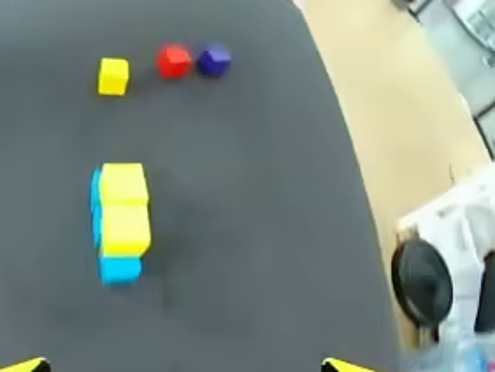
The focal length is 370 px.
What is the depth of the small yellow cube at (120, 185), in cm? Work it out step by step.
Real size ~ 3.4 cm
Edges: (100, 185), (146, 185)
Apparent size = 146 - 100 = 46 px
Depth = focal length * real size / apparent size = 370 * 3.4 / 46 = 27.3 cm
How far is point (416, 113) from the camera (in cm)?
214.8
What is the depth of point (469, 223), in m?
1.227
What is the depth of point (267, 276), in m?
0.383
